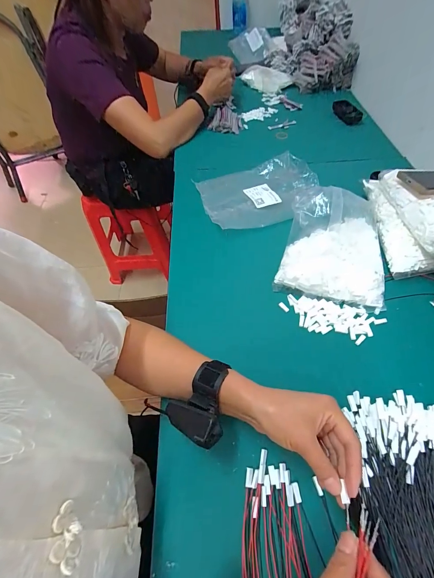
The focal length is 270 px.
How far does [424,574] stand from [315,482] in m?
0.12

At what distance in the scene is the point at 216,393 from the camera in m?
0.30

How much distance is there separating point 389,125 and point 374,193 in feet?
3.37

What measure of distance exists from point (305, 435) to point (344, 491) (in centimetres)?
6.2

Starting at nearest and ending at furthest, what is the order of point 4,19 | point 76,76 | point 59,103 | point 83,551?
point 83,551 → point 76,76 → point 59,103 → point 4,19

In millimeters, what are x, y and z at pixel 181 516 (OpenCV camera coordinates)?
(-38, 264, 304)

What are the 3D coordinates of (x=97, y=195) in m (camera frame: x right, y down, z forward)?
(-0.434, -0.343, 1.087)

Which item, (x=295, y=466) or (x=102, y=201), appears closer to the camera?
(x=295, y=466)

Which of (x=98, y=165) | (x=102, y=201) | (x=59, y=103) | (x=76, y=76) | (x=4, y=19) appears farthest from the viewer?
(x=4, y=19)

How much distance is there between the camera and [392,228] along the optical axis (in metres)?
0.48

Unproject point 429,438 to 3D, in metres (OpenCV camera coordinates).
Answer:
(0.255, 0.179, 0.289)

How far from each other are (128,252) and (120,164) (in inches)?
18.34

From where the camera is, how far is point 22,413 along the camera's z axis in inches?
8.30

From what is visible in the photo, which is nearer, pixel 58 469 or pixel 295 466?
pixel 58 469

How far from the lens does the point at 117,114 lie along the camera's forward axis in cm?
71.6

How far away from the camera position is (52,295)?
253 mm

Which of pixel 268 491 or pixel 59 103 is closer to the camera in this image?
pixel 268 491

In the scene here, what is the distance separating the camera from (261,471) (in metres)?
0.31

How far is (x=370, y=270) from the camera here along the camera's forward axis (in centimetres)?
44.3

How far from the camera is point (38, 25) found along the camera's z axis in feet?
4.42

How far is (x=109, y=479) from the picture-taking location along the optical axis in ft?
0.83

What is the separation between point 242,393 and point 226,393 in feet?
0.06

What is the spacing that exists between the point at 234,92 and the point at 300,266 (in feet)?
2.57
